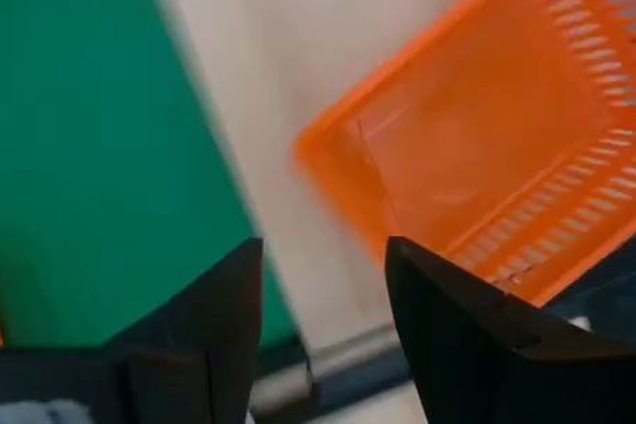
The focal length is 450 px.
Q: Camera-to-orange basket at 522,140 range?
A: approximately 0.210 meters
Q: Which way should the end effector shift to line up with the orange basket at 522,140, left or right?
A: right
